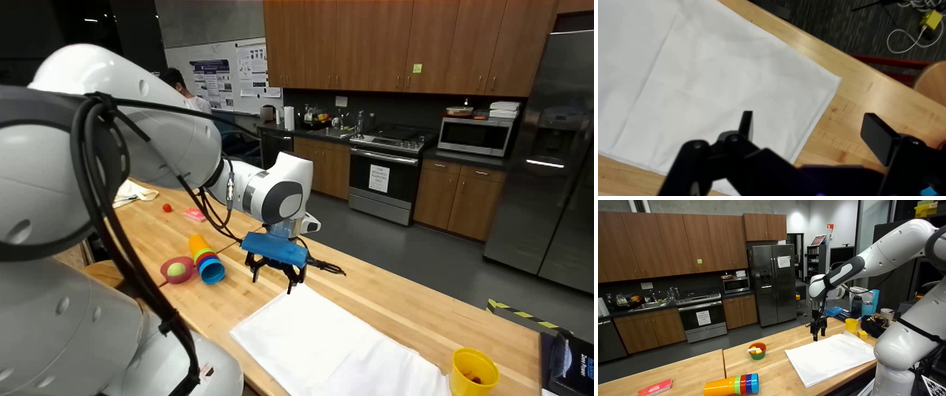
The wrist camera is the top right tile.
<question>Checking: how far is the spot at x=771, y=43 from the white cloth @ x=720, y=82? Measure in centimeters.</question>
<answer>Best guess: 11.1 centimeters.</answer>
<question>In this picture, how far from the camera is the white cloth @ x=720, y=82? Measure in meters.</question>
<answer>0.342 meters.</answer>
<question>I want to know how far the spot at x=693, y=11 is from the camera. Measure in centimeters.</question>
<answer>Roughly 31.2 centimeters.</answer>
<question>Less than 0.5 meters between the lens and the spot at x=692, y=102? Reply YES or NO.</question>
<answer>YES</answer>
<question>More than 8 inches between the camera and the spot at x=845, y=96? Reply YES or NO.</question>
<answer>YES</answer>
